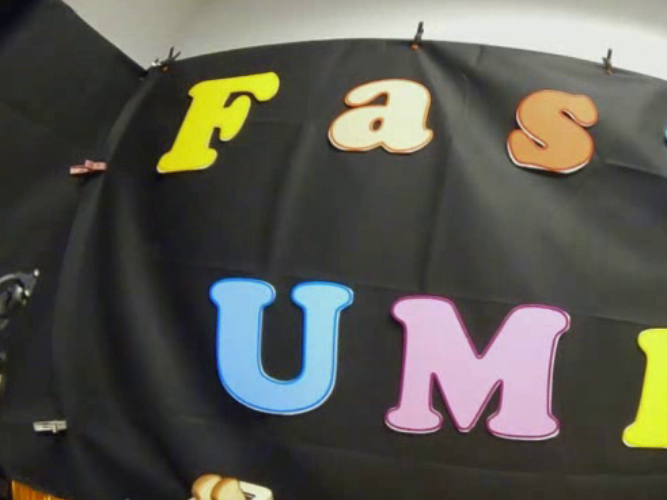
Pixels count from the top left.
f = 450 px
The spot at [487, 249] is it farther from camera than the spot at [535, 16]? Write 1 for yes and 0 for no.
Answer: 0
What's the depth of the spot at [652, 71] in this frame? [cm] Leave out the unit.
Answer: 91.9
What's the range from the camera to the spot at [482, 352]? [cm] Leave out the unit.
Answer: 79.1
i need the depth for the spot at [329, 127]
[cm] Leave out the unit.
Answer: 102.4
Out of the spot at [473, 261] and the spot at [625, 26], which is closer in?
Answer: spot at [473, 261]
